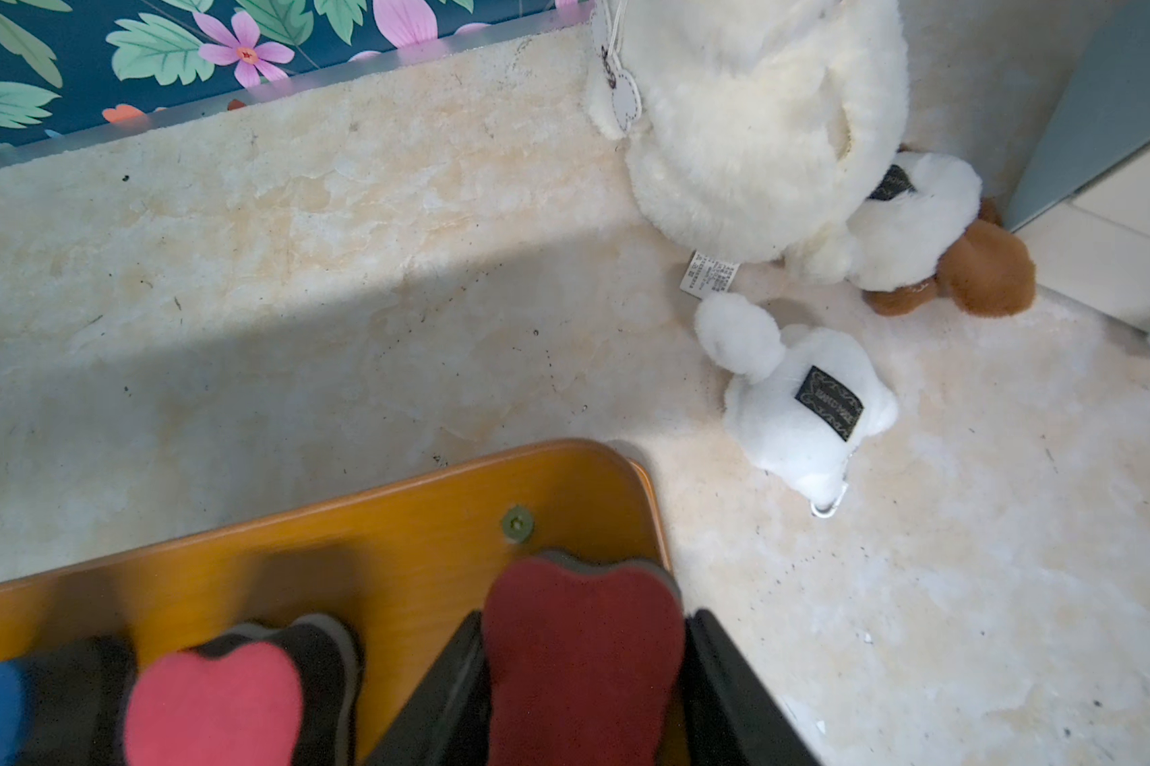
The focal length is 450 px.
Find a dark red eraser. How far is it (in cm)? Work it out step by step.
Pixel: (583, 669)
Edges: (490, 672), (679, 672)
Apparent size = 679 - 490 = 189 px
Actual size ≈ 3.2 cm
Depth = focal length · actual size / apparent size = 450 · 3.2 / 189 = 7.6 cm
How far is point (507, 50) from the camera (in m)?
0.30
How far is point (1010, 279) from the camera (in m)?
0.20
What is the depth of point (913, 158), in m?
0.22
